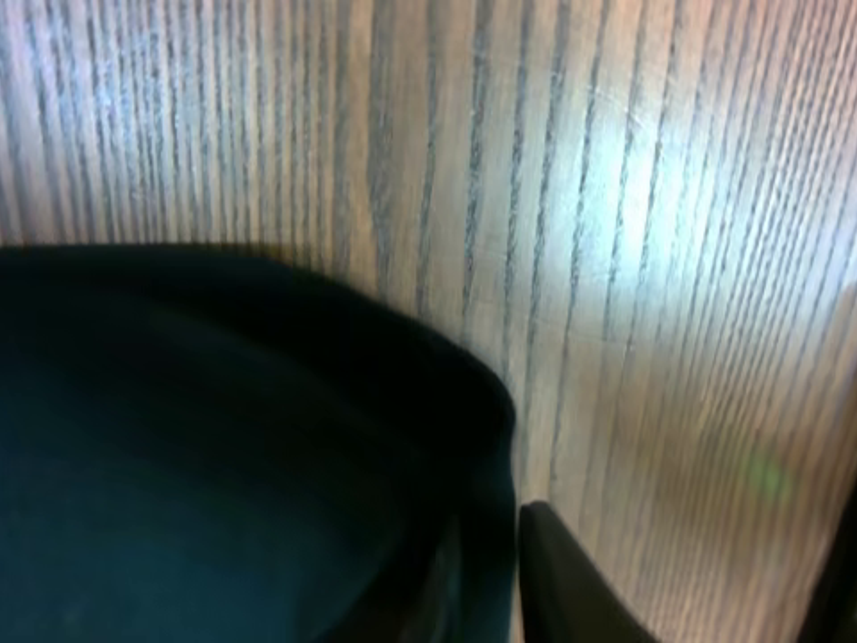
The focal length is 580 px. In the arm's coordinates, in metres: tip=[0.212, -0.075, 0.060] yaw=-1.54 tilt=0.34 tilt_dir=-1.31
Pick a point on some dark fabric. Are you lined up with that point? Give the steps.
Dark fabric: pixel (216, 440)
Spot straight below the gripper: (408, 374)
Gap right in the picture: about -0.048 m
Gap up in the picture: about -0.013 m
Picture right, in the arm's axes = (cos(yaw), sin(yaw)) = (cos(-1.54), sin(-1.54)) = (0.031, -1.000)
Picture up, in the arm's axes = (-sin(yaw), cos(yaw)) = (1.000, 0.031)
Move = gap right * picture right + gap up * picture up = -0.048 * (0.031, -1.000) + (-0.013) * (1.000, 0.031) = (-0.014, 0.048) m
New position = tip + move = (0.212, -0.075) + (-0.014, 0.048) = (0.198, -0.027) m
Length of the move = sqrt((-0.014)^2 + 0.048^2) = 0.050 m
Lined up (within 0.02 m)? 0.050 >= 0.02, so no
